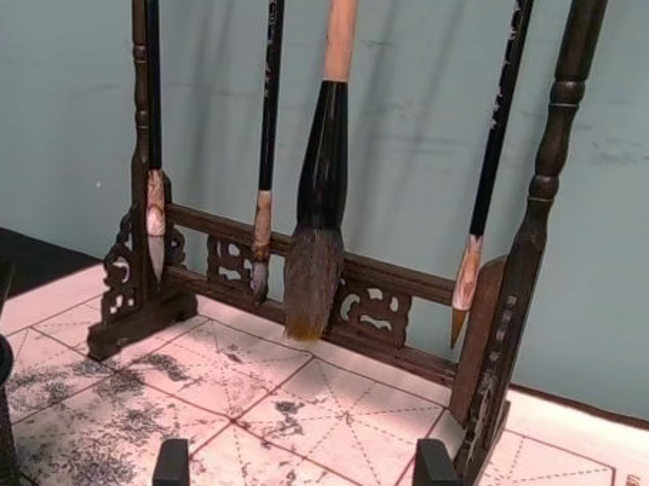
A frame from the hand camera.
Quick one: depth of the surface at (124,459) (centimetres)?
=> ~28.5 cm
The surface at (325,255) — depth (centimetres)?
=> ~29.2 cm
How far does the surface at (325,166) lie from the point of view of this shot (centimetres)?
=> ~28.3 cm
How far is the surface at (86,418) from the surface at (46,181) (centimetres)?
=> ~34.2 cm
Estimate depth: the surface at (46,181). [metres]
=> ~0.570 m
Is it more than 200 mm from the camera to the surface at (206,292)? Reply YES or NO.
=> YES
